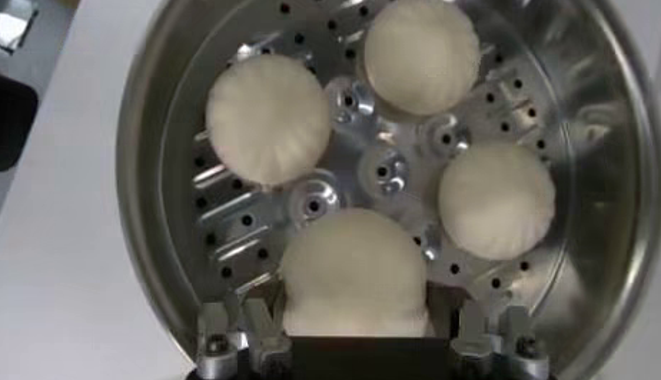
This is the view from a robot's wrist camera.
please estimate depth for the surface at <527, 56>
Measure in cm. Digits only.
33.2
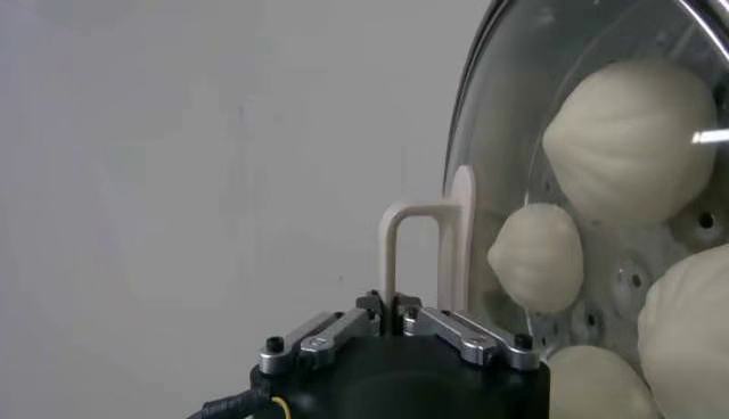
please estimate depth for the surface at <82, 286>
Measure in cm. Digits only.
52.6
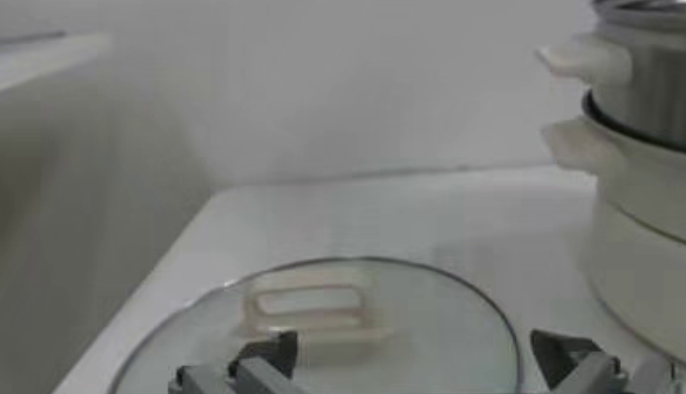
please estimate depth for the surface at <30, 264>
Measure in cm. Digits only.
83.7
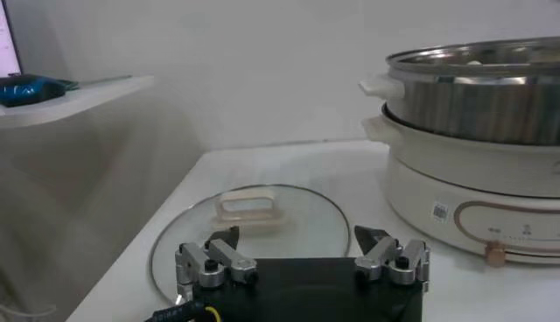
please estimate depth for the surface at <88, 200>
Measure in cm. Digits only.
84.9
